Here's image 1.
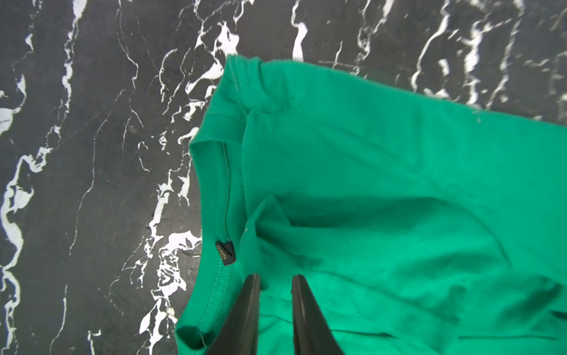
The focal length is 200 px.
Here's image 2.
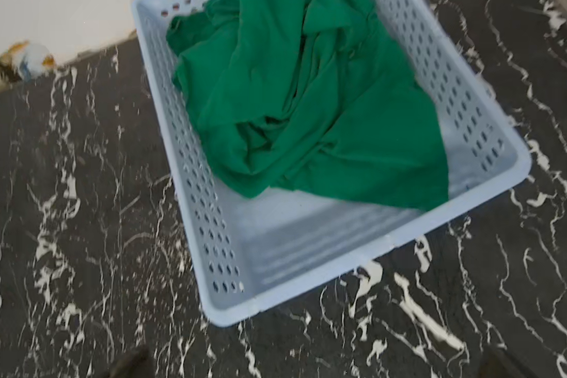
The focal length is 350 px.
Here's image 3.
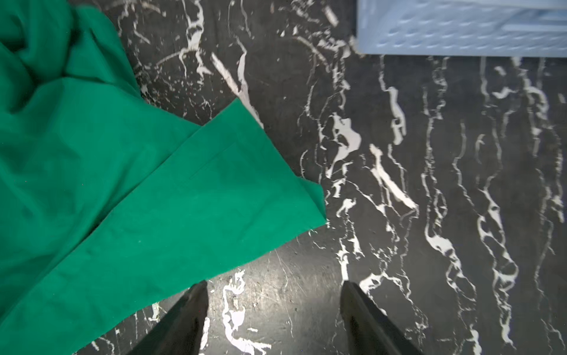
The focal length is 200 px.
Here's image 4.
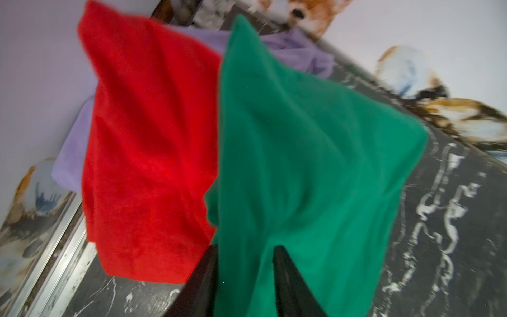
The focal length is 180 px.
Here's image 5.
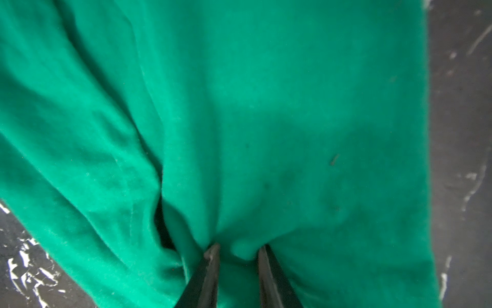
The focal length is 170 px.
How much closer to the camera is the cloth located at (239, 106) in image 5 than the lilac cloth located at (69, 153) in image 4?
94 millimeters
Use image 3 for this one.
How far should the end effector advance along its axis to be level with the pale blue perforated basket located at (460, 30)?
121 millimeters
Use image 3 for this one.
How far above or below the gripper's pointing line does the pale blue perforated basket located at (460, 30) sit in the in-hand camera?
up by 115 millimeters
